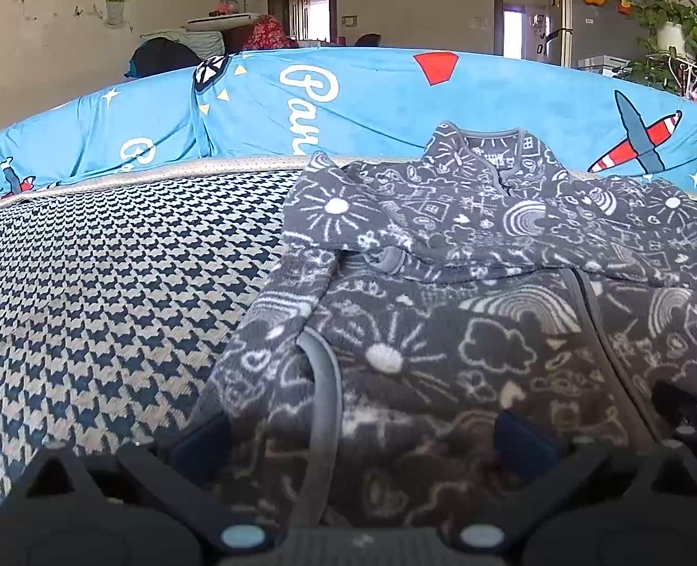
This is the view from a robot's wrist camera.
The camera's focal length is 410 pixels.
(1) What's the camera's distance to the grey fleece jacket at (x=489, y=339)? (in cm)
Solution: 18.0cm, roughly.
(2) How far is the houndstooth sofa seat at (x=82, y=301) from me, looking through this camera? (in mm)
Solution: That's 269mm.
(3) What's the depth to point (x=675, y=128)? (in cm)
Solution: Around 42.0cm.
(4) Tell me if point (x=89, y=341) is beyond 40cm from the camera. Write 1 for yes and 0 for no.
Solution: 0
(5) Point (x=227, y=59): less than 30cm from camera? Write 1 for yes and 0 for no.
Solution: 0
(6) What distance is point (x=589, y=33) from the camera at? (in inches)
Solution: Around 63.7in.
